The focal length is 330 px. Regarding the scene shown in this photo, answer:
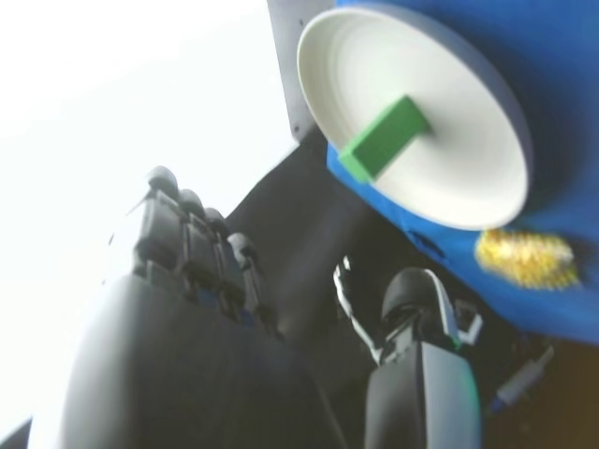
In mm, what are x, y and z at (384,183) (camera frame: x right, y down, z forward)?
(82, -76, 350)

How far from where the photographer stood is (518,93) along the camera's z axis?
0.562 feet

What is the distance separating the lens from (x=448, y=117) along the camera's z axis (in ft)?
0.737

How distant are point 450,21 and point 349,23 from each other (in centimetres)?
7.4

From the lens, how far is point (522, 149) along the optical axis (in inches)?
6.56

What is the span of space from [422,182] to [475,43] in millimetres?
155

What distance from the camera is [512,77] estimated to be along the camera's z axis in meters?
0.166

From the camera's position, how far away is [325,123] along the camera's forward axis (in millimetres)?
353

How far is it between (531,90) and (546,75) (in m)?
0.012

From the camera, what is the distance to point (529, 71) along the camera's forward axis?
0.514 ft

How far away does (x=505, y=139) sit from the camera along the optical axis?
190 mm

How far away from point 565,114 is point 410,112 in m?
0.109

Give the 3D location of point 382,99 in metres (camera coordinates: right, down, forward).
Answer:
(0.063, -0.129, 0.268)

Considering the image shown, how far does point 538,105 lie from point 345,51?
0.147m

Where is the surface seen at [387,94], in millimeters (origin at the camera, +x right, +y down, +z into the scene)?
(64, -129, 258)

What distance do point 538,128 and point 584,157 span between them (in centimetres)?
2.9

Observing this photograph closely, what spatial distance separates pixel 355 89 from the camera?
0.286 meters

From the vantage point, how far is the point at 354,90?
0.289m
